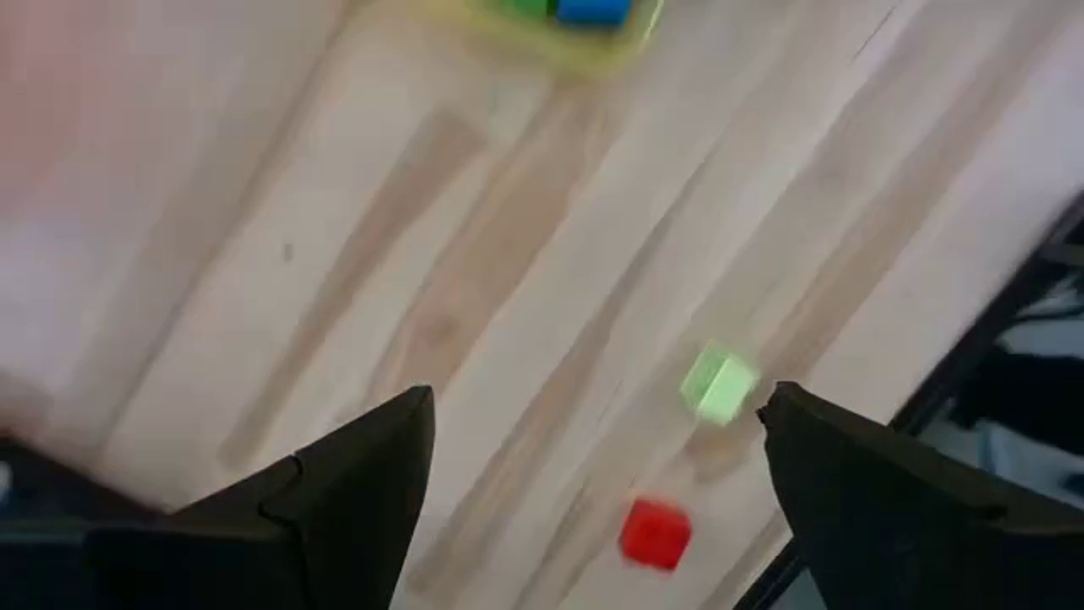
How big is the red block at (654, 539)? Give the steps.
Physical size ≈ 3.8 cm
Endpoints: (648, 568), (663, 502)
Size in pixels = √((663 - 648)² + (568 - 502)²) = 68 px
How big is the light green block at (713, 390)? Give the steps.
Physical size ≈ 3.8 cm
Endpoints: (696, 416), (737, 356)
Size in pixels = √((737 - 696)² + (416 - 356)²) = 73 px
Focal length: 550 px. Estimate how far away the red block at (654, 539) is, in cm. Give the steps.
Distance = focal length × physical size / size in pixels = 550 × 3.8 / 68 = 30.7 cm
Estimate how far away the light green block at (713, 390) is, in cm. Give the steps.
Distance = focal length × physical size / size in pixels = 550 × 3.8 / 73 = 28.6 cm
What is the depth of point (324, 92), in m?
0.27
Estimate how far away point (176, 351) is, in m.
0.29
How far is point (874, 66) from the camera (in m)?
0.28
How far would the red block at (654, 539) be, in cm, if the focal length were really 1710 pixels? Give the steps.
Distance = focal length × physical size / size in pixels = 1710 × 3.8 / 68 = 95.6 cm
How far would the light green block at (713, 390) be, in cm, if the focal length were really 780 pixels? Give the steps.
Distance = focal length × physical size / size in pixels = 780 × 3.8 / 73 = 40.6 cm
